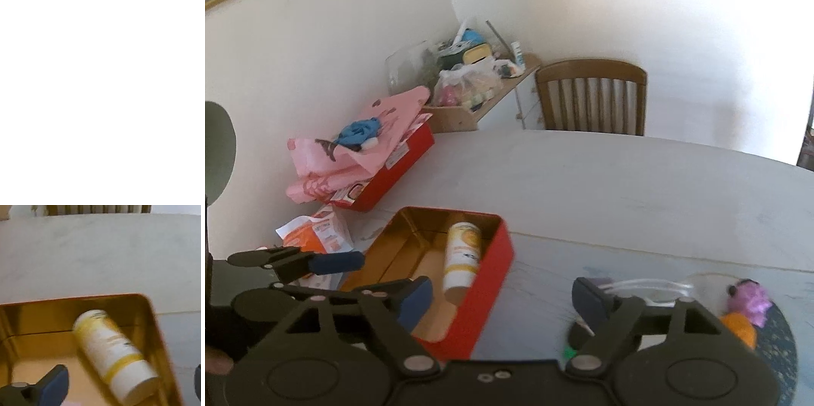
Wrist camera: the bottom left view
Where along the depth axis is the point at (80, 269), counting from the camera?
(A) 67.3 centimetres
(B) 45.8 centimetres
(B)
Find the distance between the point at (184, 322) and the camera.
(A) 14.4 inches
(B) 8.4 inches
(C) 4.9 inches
(A)
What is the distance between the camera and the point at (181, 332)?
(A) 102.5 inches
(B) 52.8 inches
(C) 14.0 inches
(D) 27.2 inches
(C)
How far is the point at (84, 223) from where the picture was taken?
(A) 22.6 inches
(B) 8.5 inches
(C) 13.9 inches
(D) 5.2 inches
(A)
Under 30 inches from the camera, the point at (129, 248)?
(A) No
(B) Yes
(B)
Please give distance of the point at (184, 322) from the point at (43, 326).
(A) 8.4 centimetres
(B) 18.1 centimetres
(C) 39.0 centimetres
(B)
